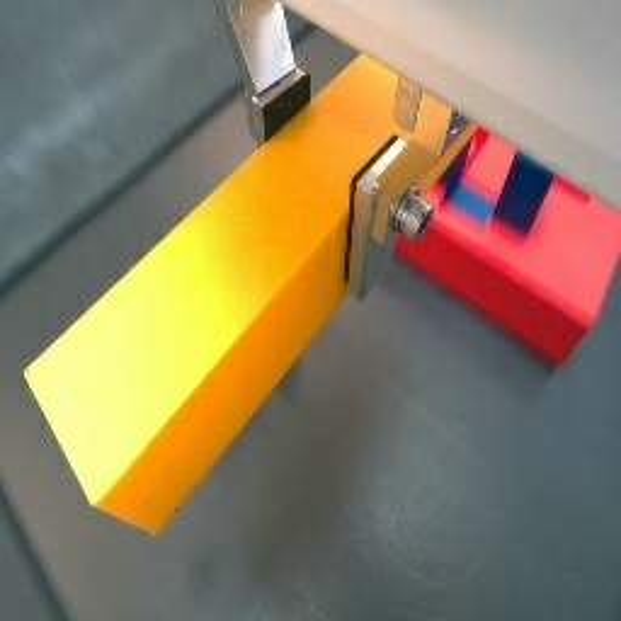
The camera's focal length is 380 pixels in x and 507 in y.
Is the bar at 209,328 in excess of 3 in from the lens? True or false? True
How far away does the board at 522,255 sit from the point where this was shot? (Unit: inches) 12.1 in or so.
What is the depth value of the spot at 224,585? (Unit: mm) About 265 mm from the camera.
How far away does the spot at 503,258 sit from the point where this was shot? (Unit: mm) It's roughly 306 mm from the lens.
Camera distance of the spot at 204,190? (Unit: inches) It's about 17.3 in away.
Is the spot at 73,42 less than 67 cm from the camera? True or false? True
